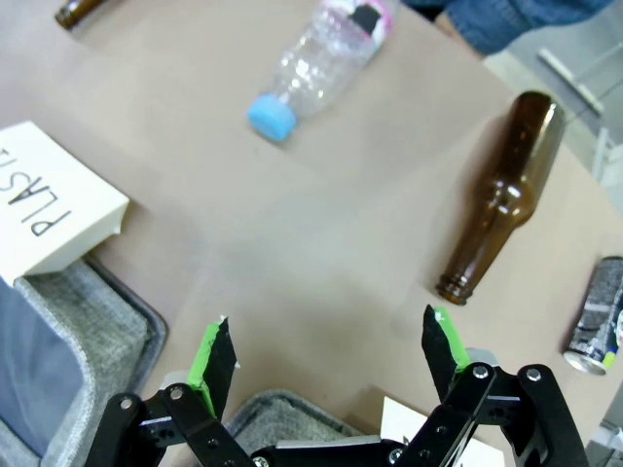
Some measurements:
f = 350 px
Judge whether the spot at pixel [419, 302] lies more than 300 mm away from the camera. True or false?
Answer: False
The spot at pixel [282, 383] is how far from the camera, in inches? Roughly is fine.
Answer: 9 in
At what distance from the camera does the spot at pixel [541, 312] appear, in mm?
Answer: 234 mm
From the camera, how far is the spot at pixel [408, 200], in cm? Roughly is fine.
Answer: 25 cm
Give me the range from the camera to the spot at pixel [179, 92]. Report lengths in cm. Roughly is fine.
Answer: 26 cm
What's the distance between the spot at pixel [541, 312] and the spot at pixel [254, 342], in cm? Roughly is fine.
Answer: 22 cm
